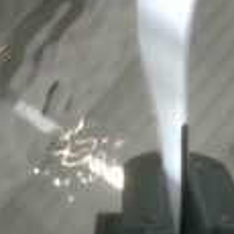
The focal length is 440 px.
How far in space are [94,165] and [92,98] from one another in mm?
34

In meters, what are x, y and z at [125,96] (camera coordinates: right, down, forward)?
(0.004, -0.010, 0.225)

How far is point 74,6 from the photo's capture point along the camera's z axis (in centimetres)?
17.6

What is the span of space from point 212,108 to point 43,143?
3.24 inches

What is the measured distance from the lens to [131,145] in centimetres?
21.2

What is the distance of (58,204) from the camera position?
0.202m

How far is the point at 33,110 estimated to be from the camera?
0.189 m

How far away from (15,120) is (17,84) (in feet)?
0.056

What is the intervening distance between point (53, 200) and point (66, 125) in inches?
1.44

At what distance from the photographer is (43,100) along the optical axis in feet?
0.626

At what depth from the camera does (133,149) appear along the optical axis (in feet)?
0.690

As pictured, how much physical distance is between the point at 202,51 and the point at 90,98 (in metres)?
0.063

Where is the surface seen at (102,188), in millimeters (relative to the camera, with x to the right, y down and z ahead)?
(-7, 33, 203)

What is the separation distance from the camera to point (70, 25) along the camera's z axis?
180 mm

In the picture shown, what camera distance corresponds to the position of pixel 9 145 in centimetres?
18.7

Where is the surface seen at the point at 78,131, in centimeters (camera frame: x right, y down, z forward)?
(-1.9, 0.7, 21.9)

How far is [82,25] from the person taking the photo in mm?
186

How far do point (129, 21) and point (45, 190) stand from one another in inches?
3.48
